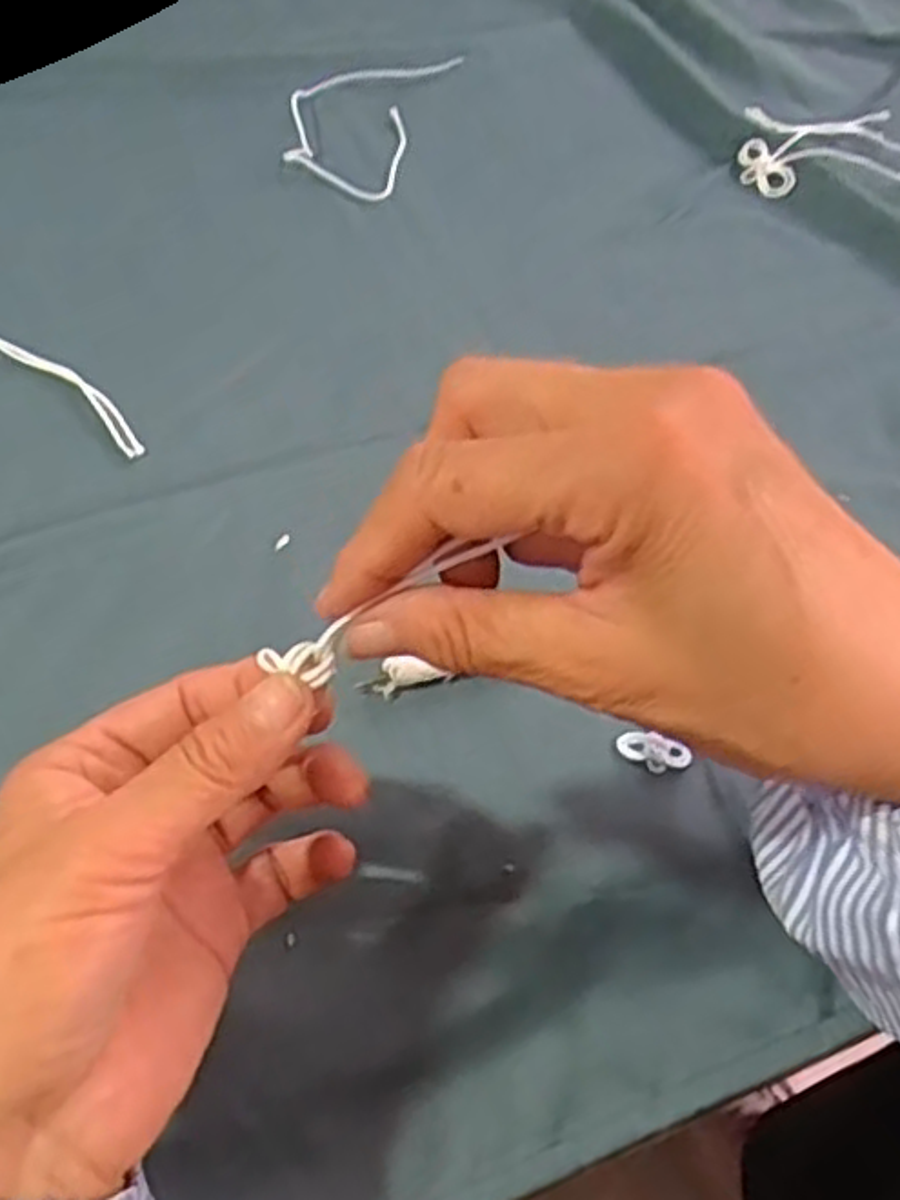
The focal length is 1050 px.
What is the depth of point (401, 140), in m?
0.570
